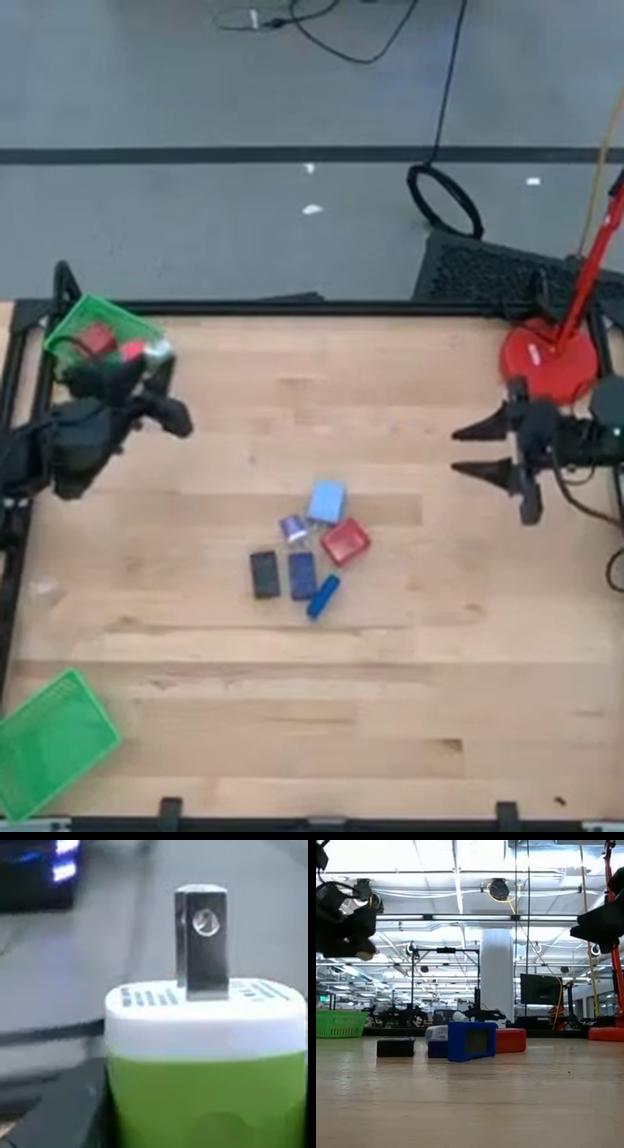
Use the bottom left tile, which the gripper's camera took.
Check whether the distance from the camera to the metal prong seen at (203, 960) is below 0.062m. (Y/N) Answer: N
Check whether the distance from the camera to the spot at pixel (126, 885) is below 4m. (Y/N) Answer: Y
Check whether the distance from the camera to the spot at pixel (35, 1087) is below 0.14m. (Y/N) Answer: N
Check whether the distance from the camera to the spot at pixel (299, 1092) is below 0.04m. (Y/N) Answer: N
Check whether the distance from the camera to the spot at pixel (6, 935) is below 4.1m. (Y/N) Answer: Y
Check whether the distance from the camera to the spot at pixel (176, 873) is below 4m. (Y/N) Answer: Y
